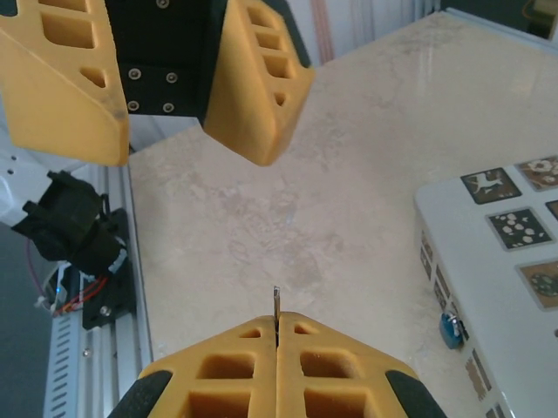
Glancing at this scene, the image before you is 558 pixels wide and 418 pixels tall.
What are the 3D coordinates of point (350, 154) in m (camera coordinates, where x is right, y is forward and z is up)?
(0.110, 0.513, 0.078)

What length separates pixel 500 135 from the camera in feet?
1.508

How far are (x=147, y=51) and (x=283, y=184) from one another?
37.5cm

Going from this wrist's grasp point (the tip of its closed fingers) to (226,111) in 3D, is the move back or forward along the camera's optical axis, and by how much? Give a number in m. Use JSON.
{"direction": "forward", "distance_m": 0.041}

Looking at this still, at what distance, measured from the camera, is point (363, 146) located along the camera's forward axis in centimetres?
51.7

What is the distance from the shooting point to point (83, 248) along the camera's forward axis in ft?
1.419

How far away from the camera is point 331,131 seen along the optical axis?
559 mm

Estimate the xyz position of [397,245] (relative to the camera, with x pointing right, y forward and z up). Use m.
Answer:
(0.139, 0.397, -0.044)

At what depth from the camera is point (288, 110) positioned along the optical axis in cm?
10.8

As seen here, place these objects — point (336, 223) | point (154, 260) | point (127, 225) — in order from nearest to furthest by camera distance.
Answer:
point (336, 223), point (154, 260), point (127, 225)

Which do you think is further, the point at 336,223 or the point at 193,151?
the point at 193,151

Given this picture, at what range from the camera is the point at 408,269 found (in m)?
0.374

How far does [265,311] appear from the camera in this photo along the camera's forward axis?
1.275ft

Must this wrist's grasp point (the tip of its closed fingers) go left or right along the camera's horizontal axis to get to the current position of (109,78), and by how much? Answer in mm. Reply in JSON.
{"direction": "left", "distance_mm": 42}

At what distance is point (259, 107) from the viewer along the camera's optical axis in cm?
11.1

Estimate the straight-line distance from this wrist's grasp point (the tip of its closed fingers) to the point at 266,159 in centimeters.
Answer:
5.2

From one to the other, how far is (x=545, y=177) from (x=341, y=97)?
372 millimetres

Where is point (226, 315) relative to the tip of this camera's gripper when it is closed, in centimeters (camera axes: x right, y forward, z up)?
(-6.0, 30.5, -9.3)

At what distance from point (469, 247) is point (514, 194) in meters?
0.071

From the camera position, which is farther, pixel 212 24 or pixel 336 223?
pixel 336 223

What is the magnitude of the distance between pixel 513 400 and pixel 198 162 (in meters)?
0.523

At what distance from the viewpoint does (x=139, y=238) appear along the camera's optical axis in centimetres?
52.1

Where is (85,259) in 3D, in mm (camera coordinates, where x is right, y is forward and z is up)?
(-248, 441, -69)

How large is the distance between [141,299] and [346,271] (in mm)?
266

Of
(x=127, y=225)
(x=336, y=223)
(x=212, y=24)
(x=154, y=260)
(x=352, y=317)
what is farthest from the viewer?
(x=127, y=225)

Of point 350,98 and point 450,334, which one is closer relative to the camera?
point 450,334

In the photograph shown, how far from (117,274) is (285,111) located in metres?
0.444
